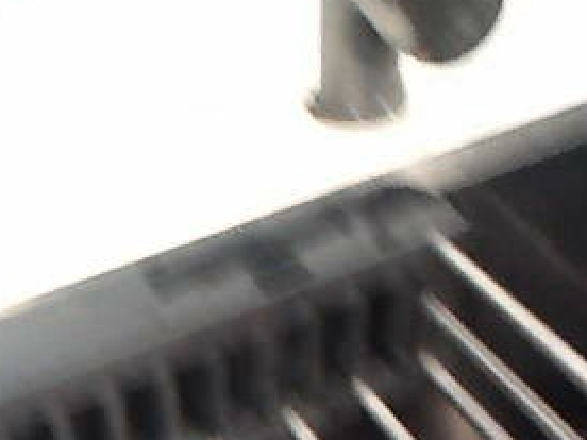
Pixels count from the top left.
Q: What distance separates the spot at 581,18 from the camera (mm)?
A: Roughly 522 mm from the viewpoint.
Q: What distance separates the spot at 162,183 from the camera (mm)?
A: Roughly 409 mm from the viewpoint.
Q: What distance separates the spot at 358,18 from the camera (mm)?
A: Roughly 403 mm from the viewpoint.
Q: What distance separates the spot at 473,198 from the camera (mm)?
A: Roughly 409 mm from the viewpoint.
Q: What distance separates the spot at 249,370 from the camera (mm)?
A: Roughly 363 mm from the viewpoint.
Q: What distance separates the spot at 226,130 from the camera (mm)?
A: Roughly 440 mm from the viewpoint.
